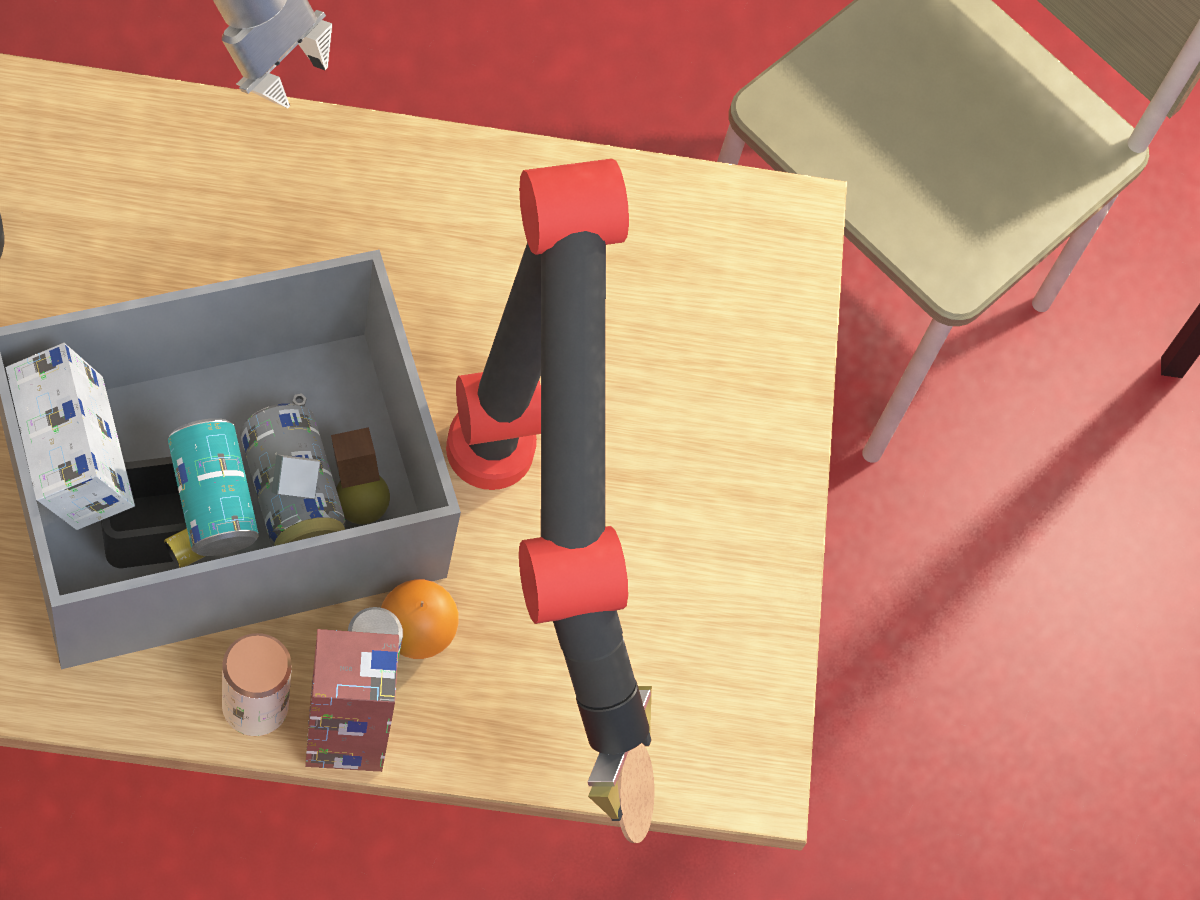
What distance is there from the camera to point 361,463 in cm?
266.0

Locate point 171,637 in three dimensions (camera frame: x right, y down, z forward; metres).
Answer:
(-0.429, 0.188, 2.632)

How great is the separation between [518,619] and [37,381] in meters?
0.54

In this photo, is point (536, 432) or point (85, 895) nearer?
point (536, 432)

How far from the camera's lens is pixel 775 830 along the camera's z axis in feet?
8.69

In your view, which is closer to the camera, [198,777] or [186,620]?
[186,620]

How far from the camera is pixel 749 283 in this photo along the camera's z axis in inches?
114.61

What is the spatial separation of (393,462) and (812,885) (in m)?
1.08

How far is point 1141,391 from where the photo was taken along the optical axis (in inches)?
154.31

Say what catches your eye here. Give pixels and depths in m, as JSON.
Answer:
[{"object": "can", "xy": [256, 684], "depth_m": 2.513}, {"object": "ball", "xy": [364, 501], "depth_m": 2.680}]

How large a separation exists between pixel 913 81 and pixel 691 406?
0.90 m

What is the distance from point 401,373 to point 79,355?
327 mm

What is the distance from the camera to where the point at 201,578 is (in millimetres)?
2515

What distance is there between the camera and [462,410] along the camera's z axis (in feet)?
8.79

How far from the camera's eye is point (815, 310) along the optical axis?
9.540ft

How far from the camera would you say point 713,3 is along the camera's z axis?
161.87 inches

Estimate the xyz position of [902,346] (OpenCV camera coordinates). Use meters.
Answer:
(0.448, -0.153, 3.898)
